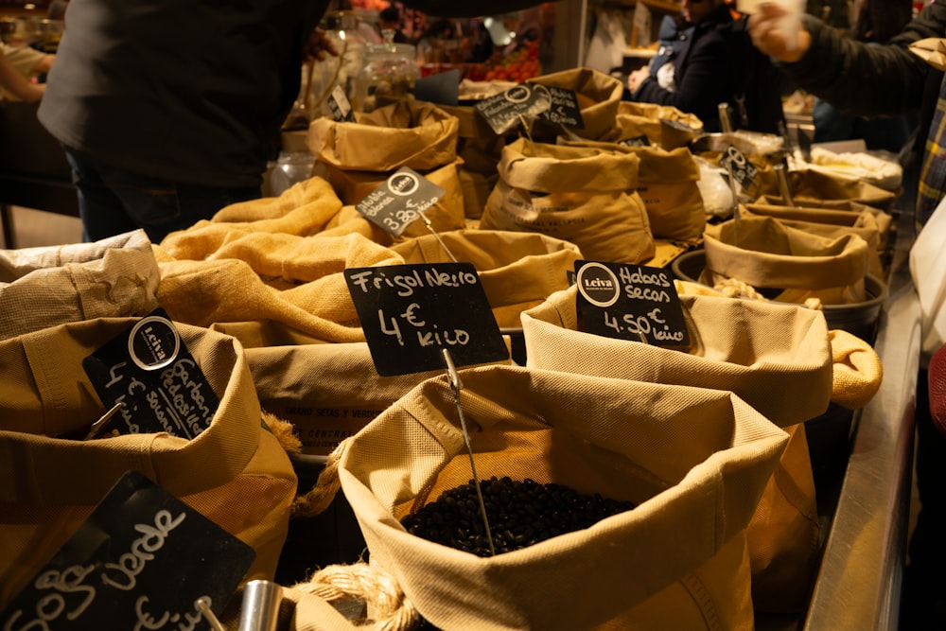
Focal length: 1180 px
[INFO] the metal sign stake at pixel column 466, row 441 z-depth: 41.5 inches
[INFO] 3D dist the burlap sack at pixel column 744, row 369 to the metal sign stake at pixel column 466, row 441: 10.6 inches
